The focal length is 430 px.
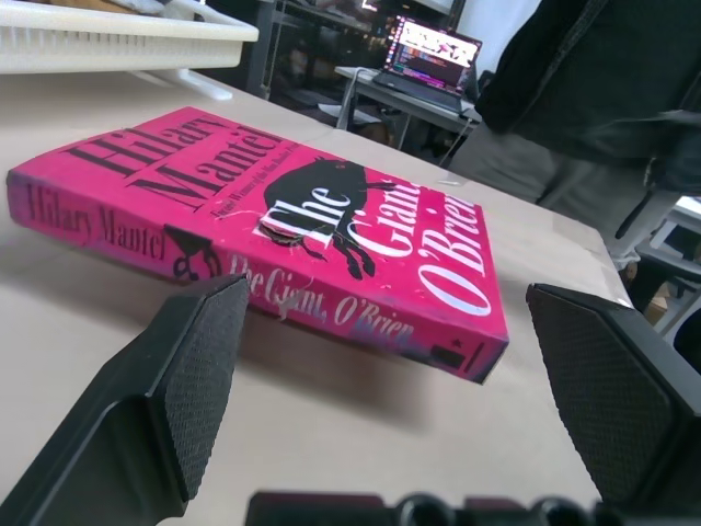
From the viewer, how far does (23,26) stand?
0.280 meters

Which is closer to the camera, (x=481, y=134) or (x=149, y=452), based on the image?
(x=149, y=452)

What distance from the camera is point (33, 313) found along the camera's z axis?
0.195 metres

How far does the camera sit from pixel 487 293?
0.208m

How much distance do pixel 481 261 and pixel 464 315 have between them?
5.8cm

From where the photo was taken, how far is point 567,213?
87.7 cm

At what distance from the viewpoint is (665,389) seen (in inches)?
2.39

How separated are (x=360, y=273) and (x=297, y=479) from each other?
0.087 meters

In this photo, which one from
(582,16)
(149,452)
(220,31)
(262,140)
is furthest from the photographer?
(582,16)

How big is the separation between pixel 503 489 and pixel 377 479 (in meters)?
0.058

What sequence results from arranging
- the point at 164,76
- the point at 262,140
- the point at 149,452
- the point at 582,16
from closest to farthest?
1. the point at 149,452
2. the point at 262,140
3. the point at 164,76
4. the point at 582,16

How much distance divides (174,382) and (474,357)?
147 millimetres

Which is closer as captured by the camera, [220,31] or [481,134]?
[220,31]

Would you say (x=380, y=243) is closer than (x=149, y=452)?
No

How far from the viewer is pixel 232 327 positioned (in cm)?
9.4

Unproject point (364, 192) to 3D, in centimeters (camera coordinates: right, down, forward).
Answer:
(0.9, -4.5, 27.0)

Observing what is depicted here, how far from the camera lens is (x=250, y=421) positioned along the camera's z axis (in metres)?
0.179

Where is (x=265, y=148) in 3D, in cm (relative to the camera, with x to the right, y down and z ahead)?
(-5.6, -7.8, 29.1)

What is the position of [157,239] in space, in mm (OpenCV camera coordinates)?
(-85, -11, 190)

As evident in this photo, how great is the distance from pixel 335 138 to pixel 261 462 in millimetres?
504

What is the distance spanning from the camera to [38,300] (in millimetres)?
202

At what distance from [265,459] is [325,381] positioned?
51 millimetres

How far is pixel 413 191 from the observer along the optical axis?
0.972 feet
